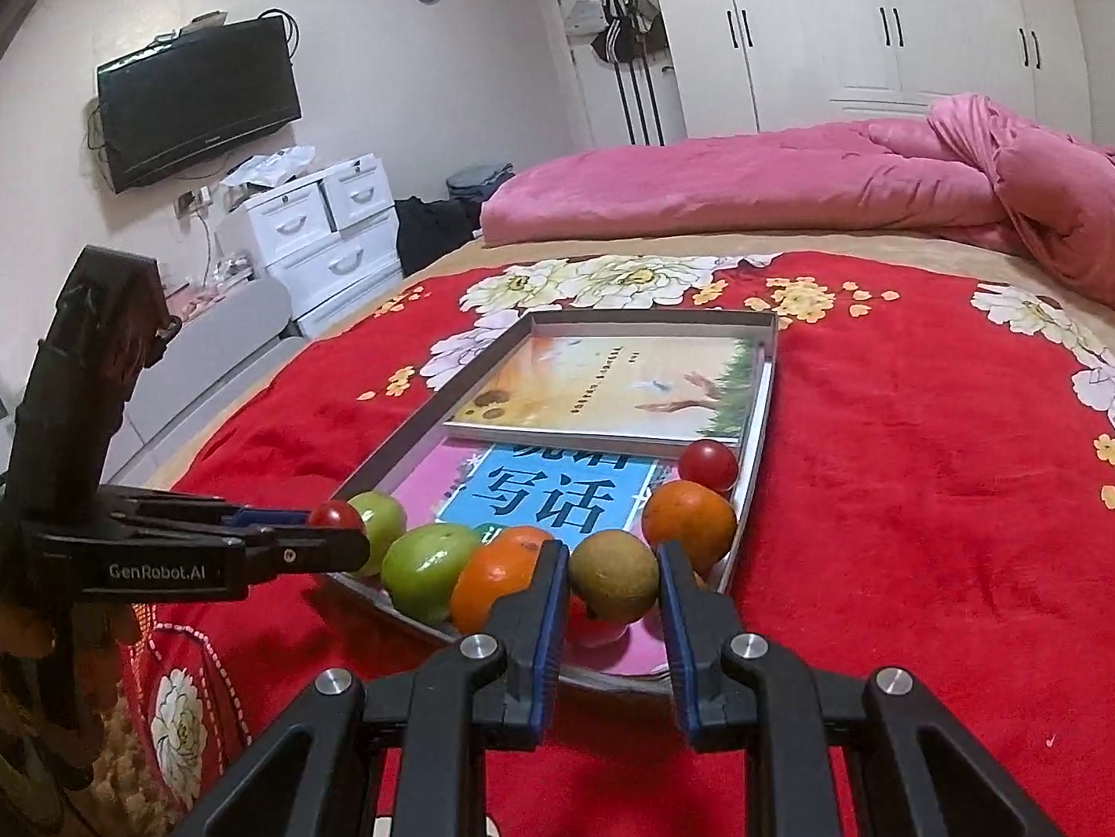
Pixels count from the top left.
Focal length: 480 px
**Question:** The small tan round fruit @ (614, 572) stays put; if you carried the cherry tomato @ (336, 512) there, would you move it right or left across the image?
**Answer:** Right

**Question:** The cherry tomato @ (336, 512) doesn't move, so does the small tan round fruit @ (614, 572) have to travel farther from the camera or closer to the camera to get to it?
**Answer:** Farther

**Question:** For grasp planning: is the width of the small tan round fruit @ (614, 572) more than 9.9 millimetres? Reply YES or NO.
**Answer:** YES

